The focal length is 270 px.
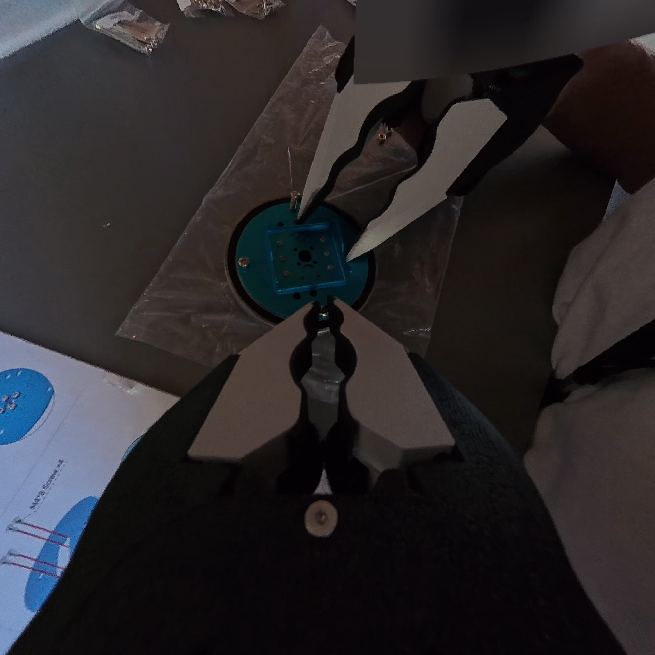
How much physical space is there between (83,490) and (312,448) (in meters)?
0.11

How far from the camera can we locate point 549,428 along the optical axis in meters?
0.18

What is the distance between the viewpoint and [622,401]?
0.15 metres

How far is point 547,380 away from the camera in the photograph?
196mm

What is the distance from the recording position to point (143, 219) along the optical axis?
0.17 m

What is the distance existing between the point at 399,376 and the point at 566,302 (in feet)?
0.67

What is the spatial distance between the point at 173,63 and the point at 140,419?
261mm

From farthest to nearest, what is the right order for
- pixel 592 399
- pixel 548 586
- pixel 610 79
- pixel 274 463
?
pixel 610 79, pixel 592 399, pixel 274 463, pixel 548 586

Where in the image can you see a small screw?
(323,311)

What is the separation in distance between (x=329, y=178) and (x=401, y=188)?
0.128 ft

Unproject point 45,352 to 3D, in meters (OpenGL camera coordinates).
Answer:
(-0.149, -0.013, -0.145)

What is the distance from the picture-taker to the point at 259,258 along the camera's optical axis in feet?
0.53

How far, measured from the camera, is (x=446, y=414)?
7.4cm

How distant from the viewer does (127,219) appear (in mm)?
173

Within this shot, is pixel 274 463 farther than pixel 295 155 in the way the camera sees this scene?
No

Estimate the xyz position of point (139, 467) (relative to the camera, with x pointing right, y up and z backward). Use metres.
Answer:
(-0.042, -0.031, -0.061)

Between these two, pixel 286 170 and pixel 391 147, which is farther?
pixel 391 147

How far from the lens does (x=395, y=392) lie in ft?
0.26
